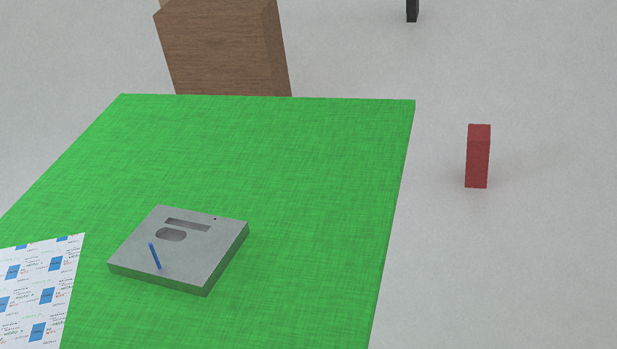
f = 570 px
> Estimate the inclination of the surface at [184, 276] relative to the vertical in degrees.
approx. 90°
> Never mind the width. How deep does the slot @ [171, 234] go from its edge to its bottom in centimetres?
approx. 1.5 cm
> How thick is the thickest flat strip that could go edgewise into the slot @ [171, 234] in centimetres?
approx. 3.0 cm
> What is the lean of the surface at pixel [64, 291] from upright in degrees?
approx. 90°
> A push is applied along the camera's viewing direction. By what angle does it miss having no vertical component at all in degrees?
approx. 37°
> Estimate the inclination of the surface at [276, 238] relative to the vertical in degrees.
approx. 90°
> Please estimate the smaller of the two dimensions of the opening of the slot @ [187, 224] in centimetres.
approx. 1.7 cm
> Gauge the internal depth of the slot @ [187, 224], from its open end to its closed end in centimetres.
approx. 1.0 cm
